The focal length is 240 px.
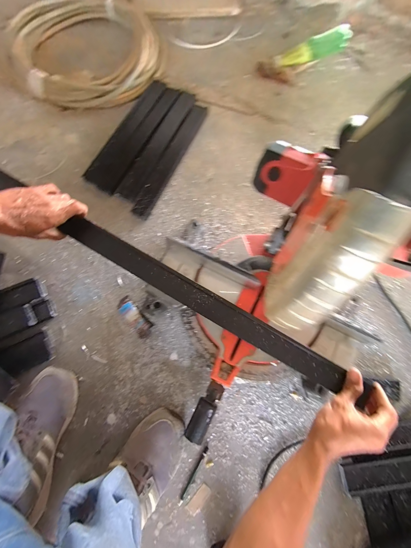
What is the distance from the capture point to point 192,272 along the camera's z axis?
1.646 feet

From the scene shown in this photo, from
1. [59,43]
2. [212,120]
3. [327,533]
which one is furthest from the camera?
[59,43]

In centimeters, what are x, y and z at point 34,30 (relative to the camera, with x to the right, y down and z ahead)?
(-51.6, -73.2, 71.1)

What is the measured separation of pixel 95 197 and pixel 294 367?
1.990ft

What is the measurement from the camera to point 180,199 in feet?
2.052

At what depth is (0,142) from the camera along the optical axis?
0.653 metres

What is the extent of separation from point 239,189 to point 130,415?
59.6 centimetres

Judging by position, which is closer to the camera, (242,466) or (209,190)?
(242,466)

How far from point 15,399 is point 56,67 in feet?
3.221

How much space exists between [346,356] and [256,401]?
0.670ft

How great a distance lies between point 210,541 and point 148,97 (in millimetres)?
1050

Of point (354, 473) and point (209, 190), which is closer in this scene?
point (354, 473)

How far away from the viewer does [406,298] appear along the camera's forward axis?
0.564 meters

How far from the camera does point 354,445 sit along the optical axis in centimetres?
33.8

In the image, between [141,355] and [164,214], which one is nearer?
[141,355]

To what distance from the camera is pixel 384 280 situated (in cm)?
57.4

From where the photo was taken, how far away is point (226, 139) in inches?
26.30

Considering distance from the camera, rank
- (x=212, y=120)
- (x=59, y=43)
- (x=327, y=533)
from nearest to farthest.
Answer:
(x=327, y=533), (x=212, y=120), (x=59, y=43)

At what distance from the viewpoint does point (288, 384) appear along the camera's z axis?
511 millimetres

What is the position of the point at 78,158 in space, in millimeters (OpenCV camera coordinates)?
(-350, -318, 649)

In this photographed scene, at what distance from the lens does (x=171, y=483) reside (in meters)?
0.461

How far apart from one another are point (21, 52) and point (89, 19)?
0.835 ft

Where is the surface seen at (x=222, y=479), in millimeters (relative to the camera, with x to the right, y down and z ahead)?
(33, 405, 466)
